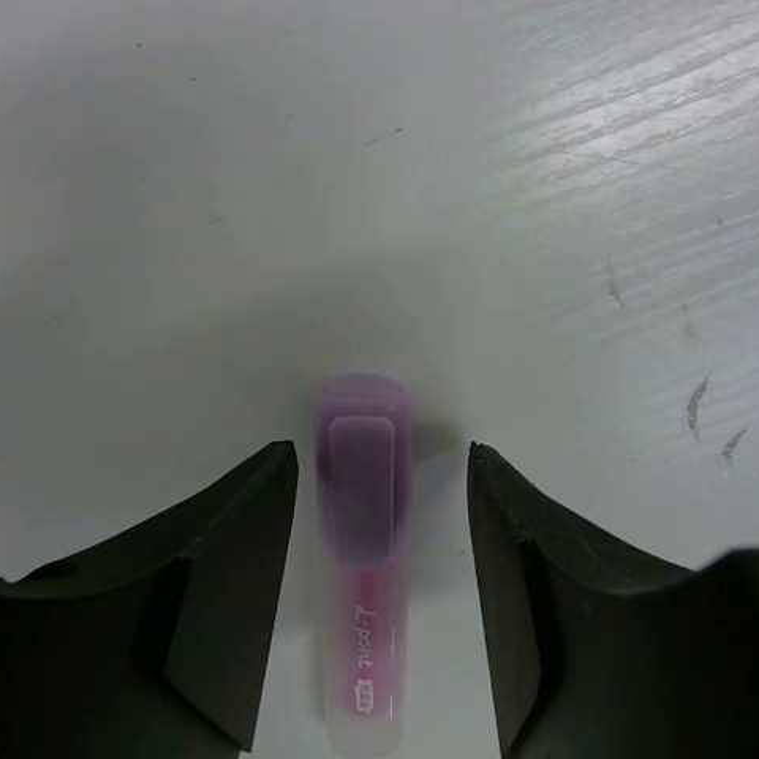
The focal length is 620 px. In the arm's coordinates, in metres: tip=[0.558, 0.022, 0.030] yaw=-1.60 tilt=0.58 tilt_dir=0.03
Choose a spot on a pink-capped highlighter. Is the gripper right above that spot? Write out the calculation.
Pink-capped highlighter: pixel (364, 410)
Where the gripper would land: (376, 457)
Error right in the image ≈ -0.002 m
Error up in the image ≈ 0.013 m
Image right, in the arm's axes = (cos(yaw), sin(yaw)) = (cos(-1.60), sin(-1.60)) = (-0.029, -1.000)
Image up, in the arm's axes = (-sin(yaw), cos(yaw)) = (1.000, -0.029)
Move = error right × image right + error up × image up = -0.002 × (-0.029, -1.000) + 0.013 × (1.000, -0.029) = (0.013, 0.002) m
New position = tip + move = (0.558, 0.022) + (0.013, 0.002) = (0.571, 0.024) m
Distance to move = √(0.013² + 0.002²) = 0.013 m
Lined up (within 0.02 m)? 0.013 < 0.02, so yes
